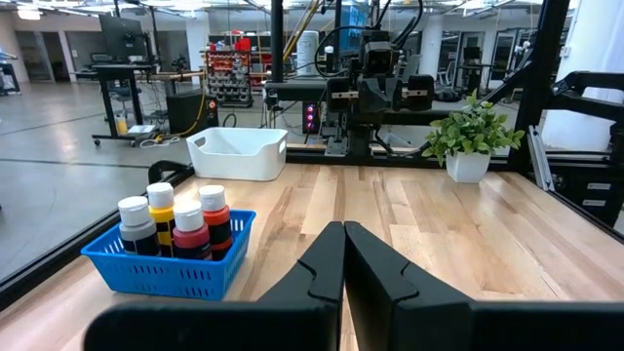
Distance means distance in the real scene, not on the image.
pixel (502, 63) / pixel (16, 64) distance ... 6781 millimetres
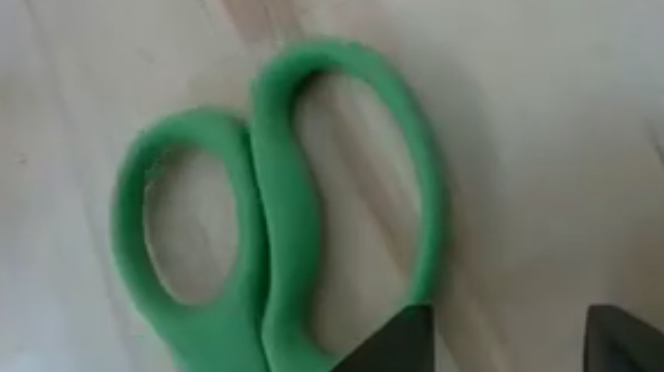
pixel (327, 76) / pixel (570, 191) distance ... 43 millimetres
